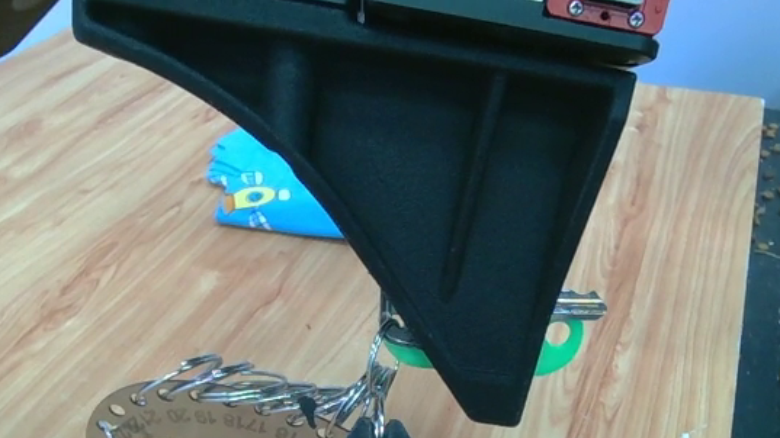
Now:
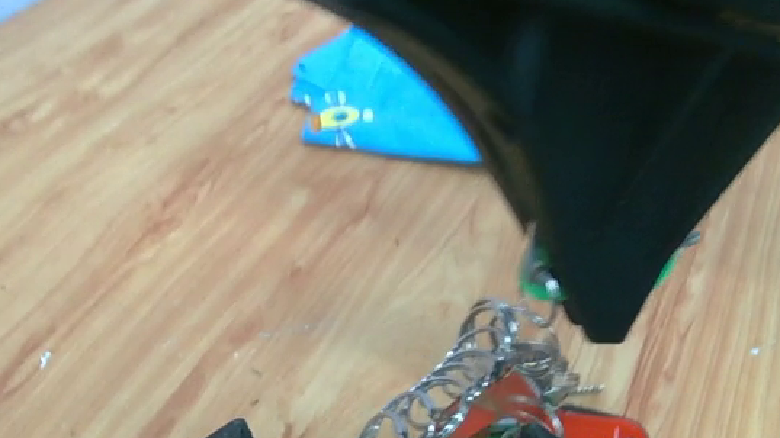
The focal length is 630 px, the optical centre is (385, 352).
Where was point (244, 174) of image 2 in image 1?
[152, 257]
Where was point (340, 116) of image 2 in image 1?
[255, 197]
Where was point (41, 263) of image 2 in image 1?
out of view
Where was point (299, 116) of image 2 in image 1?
[215, 197]
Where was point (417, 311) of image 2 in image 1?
hidden
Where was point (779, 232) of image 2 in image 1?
[704, 307]
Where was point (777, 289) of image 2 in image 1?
[706, 367]
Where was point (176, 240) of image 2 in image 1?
[72, 328]
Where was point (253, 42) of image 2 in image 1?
[175, 124]
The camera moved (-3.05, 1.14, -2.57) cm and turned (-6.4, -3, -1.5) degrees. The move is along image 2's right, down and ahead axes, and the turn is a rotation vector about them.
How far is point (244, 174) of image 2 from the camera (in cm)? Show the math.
Same point in image 1: (152, 257)
Lens distortion: small
Corrected for the turn = (152, 257) rotated by (6.4, 3, 1.5) degrees = (187, 180)
Disparity in x = 187 - 244 = -57 px
Pixels from centre = 187 - 385 = -198 px
Depth = (focal length * move right - pixels from centre * move ahead) / disparity = (630 * (-3.05) - (-198) * (-2.57)) / (-57) = (-1921.5 - 508.86) / (-57) = -2430.36 / (-57) = 42.6 cm
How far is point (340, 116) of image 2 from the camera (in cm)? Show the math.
Same point in image 1: (255, 197)
Lens distortion: small
Corrected for the turn = (255, 197) rotated by (6.4, 3, 1.5) degrees = (290, 119)
Disparity in x = 290 - 340 = -50 px
Pixels from centre = 290 - 385 = -95 px
Depth = (focal length * move right - pixels from centre * move ahead) / disparity = (630 * (-3.05) - (-95) * (-2.57)) / (-50) = (-1921.5 - 244.15) / (-50) = -2165.65 / (-50) = 43.3 cm
